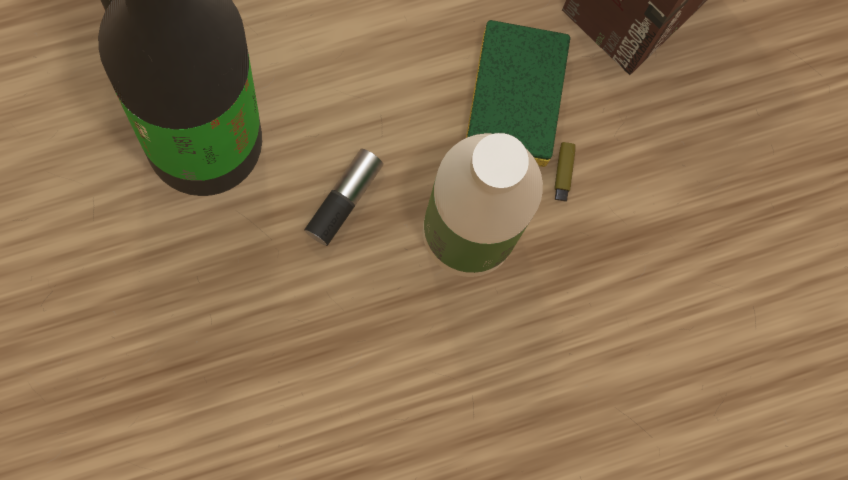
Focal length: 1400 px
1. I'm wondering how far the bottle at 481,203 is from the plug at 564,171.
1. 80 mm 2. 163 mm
2.
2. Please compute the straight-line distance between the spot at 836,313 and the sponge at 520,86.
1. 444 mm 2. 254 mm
2.
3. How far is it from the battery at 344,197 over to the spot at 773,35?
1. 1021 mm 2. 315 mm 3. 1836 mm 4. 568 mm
2.
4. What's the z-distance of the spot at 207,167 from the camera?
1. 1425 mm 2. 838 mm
2.
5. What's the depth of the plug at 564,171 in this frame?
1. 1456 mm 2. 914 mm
2.
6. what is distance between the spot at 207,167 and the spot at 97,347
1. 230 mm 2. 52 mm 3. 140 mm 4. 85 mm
3.
